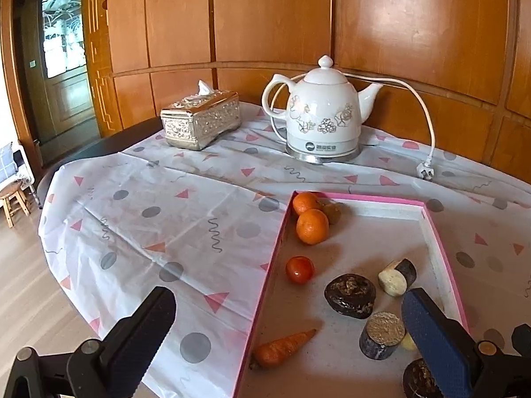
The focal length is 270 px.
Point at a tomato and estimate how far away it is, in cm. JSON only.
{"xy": [300, 270], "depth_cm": 25.7}
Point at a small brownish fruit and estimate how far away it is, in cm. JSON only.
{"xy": [332, 211], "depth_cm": 33.7}
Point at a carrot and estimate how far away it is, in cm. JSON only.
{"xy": [282, 347], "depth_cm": 19.2}
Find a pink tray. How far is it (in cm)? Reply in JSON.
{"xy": [266, 290], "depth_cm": 23.6}
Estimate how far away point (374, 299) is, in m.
0.249
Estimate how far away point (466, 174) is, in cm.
46.1
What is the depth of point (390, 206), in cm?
35.0
